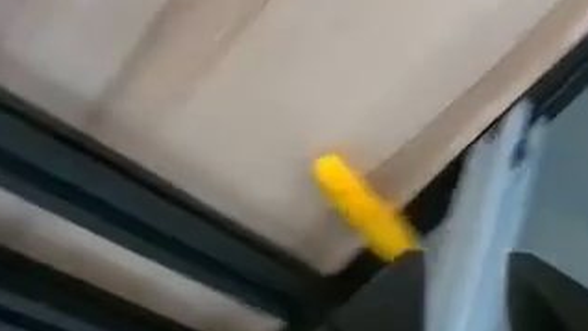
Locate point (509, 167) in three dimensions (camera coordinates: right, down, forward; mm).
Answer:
(86, 1, 229)

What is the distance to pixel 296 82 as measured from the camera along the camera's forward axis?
0.23m

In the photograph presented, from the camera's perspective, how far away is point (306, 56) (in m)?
0.23

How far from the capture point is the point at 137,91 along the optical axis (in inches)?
9.31

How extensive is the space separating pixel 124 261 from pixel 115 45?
0.289 ft

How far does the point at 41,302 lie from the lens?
0.25 m

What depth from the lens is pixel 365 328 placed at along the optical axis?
7.4 centimetres

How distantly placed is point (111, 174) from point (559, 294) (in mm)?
186

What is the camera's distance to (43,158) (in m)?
0.23

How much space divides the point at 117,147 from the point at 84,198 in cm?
2.2

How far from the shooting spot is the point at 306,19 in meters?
0.22

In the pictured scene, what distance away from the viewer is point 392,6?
22.0cm

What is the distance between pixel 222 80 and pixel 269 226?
0.213 ft

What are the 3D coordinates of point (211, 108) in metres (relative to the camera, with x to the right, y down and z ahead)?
(-0.030, -0.022, 0.239)

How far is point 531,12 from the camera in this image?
0.725 ft

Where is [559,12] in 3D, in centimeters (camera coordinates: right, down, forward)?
(10.5, -6.1, 22.3)

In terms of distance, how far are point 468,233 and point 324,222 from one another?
0.07 metres

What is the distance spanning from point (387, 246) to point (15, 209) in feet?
0.46
